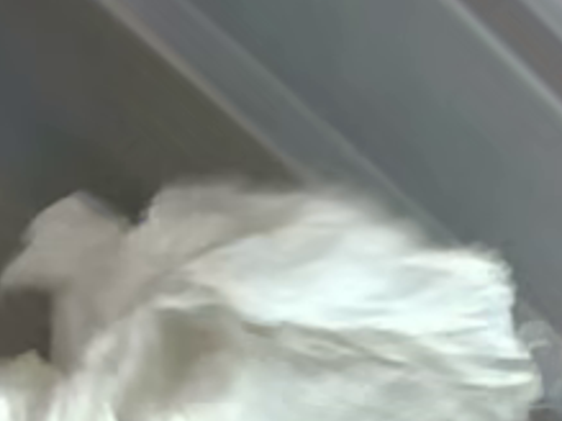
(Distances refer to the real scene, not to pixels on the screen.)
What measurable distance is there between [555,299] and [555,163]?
0.059 metres

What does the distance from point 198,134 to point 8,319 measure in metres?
0.075

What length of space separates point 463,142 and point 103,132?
0.097 meters

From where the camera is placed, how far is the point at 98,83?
0.782ft

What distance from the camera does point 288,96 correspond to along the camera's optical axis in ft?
0.816

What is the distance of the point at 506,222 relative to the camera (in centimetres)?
22.6

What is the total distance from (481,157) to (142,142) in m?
0.093

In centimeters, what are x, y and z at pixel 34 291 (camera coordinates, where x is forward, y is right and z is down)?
(21.2, -6.3, 2.1)

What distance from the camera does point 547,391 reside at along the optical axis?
9.81 inches

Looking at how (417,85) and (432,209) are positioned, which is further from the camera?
(432,209)

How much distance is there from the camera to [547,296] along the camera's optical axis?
0.787ft

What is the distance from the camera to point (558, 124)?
0.607ft

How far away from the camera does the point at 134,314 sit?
0.165m

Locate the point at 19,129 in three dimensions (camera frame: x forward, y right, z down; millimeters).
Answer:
(226, -70, -21)

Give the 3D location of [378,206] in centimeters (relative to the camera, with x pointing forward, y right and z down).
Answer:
(24.7, 2.9, -0.1)

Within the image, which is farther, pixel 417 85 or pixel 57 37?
pixel 57 37

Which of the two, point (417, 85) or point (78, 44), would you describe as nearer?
point (417, 85)

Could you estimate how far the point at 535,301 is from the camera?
248mm

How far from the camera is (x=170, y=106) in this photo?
24.3 centimetres

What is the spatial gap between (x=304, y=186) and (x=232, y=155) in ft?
0.076
